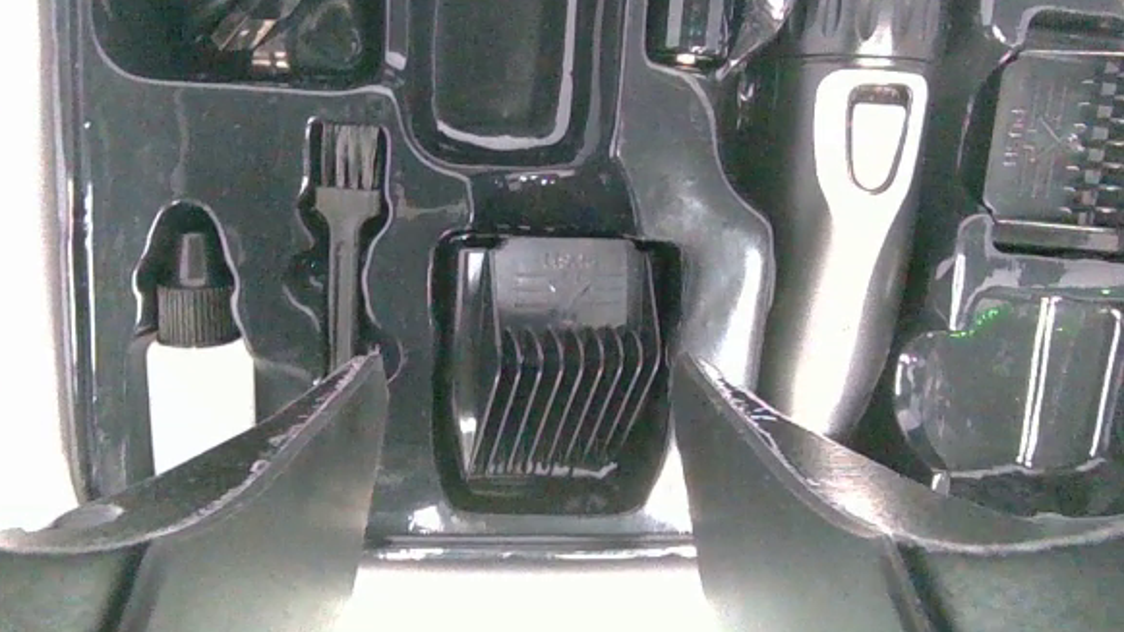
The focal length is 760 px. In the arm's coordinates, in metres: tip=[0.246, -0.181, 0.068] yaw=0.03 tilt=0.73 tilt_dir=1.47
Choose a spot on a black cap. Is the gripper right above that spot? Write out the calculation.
Black cap: pixel (194, 288)
Going straight down, the gripper lands at: (521, 351)
Gap right in the picture ≈ -0.065 m
Gap up in the picture ≈ 0.015 m
Picture right, in the arm's axes = (cos(yaw), sin(yaw)) = (cos(0.03), sin(0.03)) = (1.000, 0.030)
Picture up, in the arm's axes = (-sin(yaw), cos(yaw)) = (-0.030, 1.000)
Move = gap right × picture right + gap up × picture up = -0.065 × (1.000, 0.030) + 0.015 × (-0.030, 1.000) = (-0.065, 0.013) m
New position = tip + move = (0.246, -0.181) + (-0.065, 0.013) = (0.181, -0.168) m
Distance to move = √((-0.065)² + 0.013²) = 0.066 m
Lined up (within 0.02 m)? 0.066 ≥ 0.02, so no
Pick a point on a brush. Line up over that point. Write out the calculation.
Brush: pixel (345, 196)
Going straight down, the gripper lands at: (521, 351)
Gap right in the picture ≈ -0.034 m
Gap up in the picture ≈ 0.032 m
Picture right, in the arm's axes = (cos(yaw), sin(yaw)) = (cos(0.03), sin(0.03)) = (1.000, 0.030)
Picture up, in the arm's axes = (-sin(yaw), cos(yaw)) = (-0.030, 1.000)
Move = gap right × picture right + gap up × picture up = -0.034 × (1.000, 0.030) + 0.032 × (-0.030, 1.000) = (-0.035, 0.031) m
New position = tip + move = (0.246, -0.181) + (-0.035, 0.031) = (0.211, -0.150) m
Distance to move = √((-0.035)² + 0.031²) = 0.047 m
Already lined up (within 0.02 m)? 0.047 ≥ 0.02, so no
